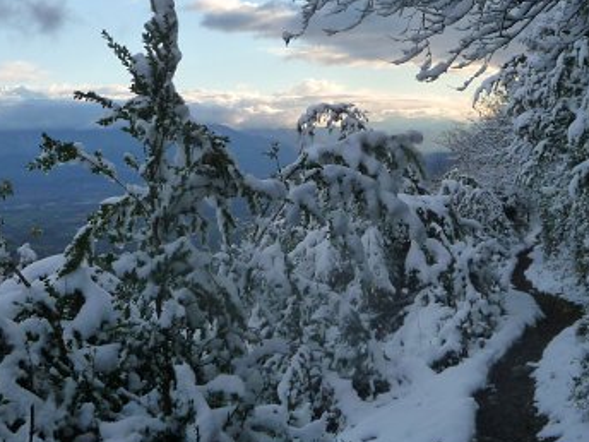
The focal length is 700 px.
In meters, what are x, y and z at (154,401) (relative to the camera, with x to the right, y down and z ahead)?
(-0.77, 1.00, 3.95)

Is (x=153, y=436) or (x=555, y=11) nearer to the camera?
(x=153, y=436)

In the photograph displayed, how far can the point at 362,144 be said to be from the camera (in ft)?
14.0

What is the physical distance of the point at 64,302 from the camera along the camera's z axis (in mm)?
3961

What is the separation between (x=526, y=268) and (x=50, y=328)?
94.7 feet

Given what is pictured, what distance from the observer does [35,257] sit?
19.8 ft

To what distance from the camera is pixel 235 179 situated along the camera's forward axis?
404 centimetres

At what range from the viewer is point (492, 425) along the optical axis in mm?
10164

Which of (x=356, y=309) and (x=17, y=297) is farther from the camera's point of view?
(x=356, y=309)

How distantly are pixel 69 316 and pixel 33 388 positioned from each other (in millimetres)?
733

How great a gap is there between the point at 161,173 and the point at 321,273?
8.38 ft

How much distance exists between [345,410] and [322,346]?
1.38 meters

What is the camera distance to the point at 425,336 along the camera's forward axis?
59.2ft

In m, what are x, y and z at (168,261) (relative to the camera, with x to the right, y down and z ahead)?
(-0.67, 0.22, 3.80)

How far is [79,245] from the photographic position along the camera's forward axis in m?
3.85

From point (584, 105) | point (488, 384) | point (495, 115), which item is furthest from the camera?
point (495, 115)

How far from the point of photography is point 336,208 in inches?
168

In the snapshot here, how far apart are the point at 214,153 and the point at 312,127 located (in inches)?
97.9

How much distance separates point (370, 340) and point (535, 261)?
19.0 meters

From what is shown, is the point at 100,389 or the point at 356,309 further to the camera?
the point at 356,309

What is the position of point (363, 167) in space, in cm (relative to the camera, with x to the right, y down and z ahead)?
(43, -33, 428)

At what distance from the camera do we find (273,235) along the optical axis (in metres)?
4.50

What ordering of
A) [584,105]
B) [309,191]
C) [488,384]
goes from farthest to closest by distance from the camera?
[488,384], [584,105], [309,191]
